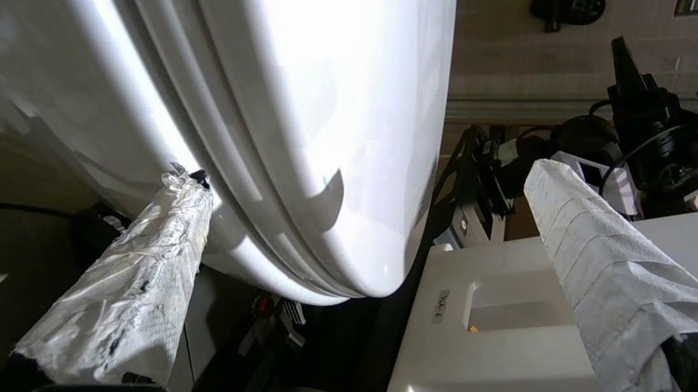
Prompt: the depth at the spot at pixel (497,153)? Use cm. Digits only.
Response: 66.6

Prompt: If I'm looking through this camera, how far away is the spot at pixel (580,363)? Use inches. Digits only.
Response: 11.3

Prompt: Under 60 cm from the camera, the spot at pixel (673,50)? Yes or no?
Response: no

